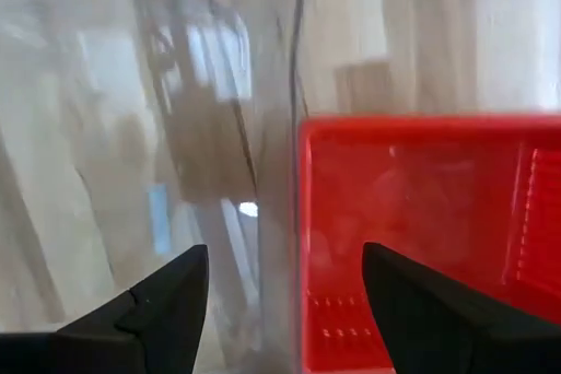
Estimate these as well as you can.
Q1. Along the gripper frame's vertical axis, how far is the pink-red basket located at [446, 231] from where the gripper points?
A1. 4.5 cm down

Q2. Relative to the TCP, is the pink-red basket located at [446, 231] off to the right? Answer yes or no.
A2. yes

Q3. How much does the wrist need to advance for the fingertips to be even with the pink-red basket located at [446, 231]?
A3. 11.1 cm

